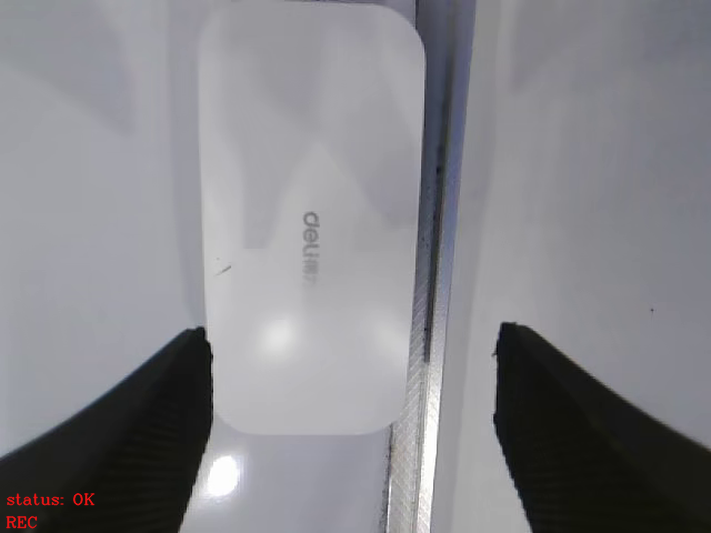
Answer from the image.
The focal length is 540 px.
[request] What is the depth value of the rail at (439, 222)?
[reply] 20.0cm.
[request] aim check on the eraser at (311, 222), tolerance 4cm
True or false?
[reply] True.
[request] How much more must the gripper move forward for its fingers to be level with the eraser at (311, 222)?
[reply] 5.9cm.
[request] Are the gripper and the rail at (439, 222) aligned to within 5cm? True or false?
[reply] True.
